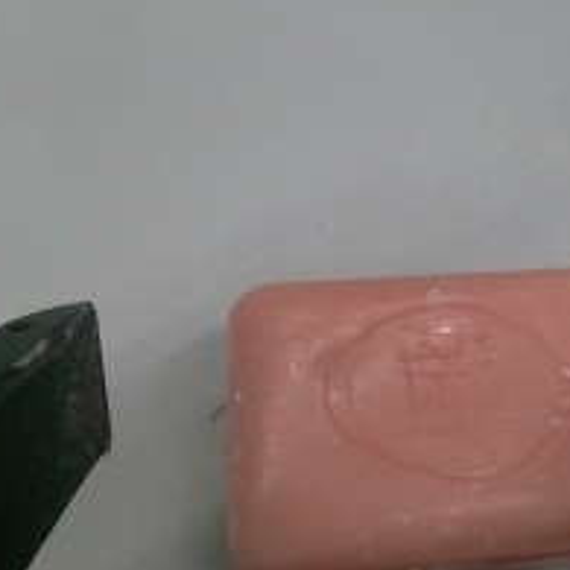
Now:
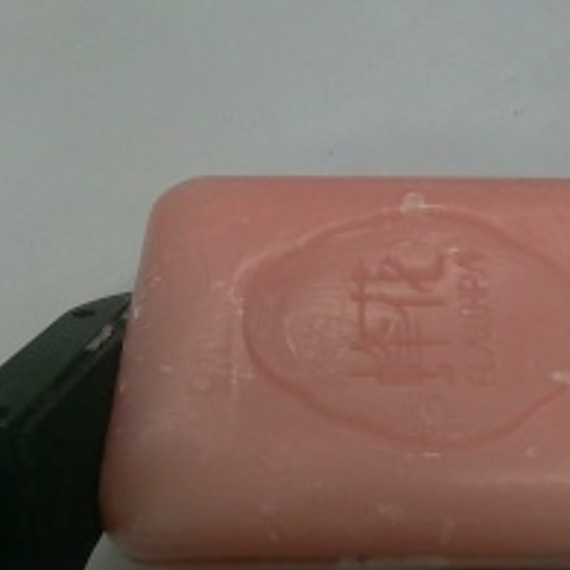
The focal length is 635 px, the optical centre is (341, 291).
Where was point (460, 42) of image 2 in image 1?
[437, 130]
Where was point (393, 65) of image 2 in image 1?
[378, 148]
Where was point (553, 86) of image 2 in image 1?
[515, 173]
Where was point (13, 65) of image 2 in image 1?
[42, 130]
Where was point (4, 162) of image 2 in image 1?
[34, 218]
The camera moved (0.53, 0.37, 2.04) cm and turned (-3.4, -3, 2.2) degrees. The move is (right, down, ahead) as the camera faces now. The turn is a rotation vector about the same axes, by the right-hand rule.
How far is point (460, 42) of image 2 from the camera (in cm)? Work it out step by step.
Match in image 1: (437, 130)
Lens distortion: small
With the camera's turn undone = (437, 130) rotated by (3.4, 3, -2.2) degrees = (466, 83)
Disparity in y = 83 - 42 = 41 px
Pixels from centre = 83 - 291 = -208 px
Depth = (focal length × move down - pixels from centre × move ahead) / disparity = (635 × 0.37 - (-208) × 2.04) / 41 = (234.95 - (-424.32)) / 41 = 659.27 / 41 = 16.1 cm
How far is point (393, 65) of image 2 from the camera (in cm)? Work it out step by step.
Match in image 1: (378, 148)
Lens distortion: small
With the camera's turn undone = (378, 148) rotated by (3.4, 3, -2.2) degrees = (406, 105)
Disparity in y = 105 - 65 = 40 px
Pixels from centre = 105 - 291 = -186 px
Depth = (focal length × move down - pixels from centre × move ahead) / disparity = (635 × 0.37 - (-186) × 2.04) / 40 = (234.95 - (-379.44)) / 40 = 614.39 / 40 = 15.4 cm
